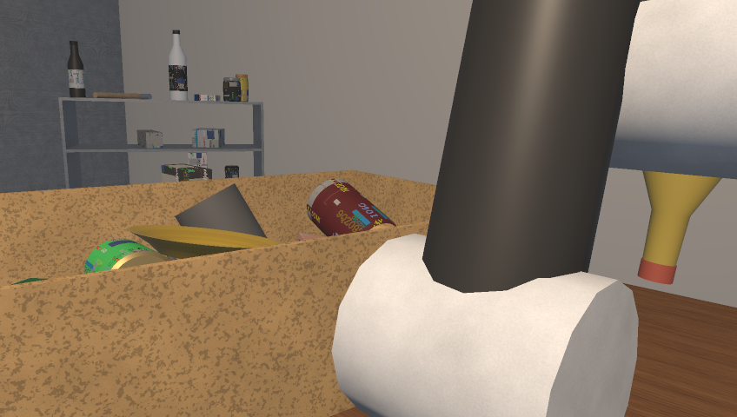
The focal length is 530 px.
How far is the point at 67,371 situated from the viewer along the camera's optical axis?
35.1cm

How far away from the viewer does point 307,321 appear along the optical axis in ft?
1.517

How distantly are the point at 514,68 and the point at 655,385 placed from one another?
484mm

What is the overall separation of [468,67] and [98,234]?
0.627 meters

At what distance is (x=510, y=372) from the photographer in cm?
20.0

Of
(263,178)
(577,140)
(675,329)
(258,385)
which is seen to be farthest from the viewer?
(263,178)

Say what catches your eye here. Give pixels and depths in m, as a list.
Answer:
- plate (195, 238): 0.638 m

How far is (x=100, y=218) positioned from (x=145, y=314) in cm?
39.6

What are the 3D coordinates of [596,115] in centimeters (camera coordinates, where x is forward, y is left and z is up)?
(22.8, -9.7, 4.0)

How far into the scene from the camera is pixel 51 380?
1.136ft

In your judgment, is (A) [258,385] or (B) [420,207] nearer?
(A) [258,385]

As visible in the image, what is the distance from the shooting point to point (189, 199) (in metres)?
0.781

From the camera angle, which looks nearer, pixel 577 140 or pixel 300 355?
pixel 577 140

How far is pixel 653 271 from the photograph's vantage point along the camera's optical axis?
49.0 centimetres

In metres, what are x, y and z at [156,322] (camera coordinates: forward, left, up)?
(0.382, 0.151, -0.082)

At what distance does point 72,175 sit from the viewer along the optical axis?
7.700 feet

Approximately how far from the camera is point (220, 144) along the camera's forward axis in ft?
8.314

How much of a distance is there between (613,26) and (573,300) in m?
0.117
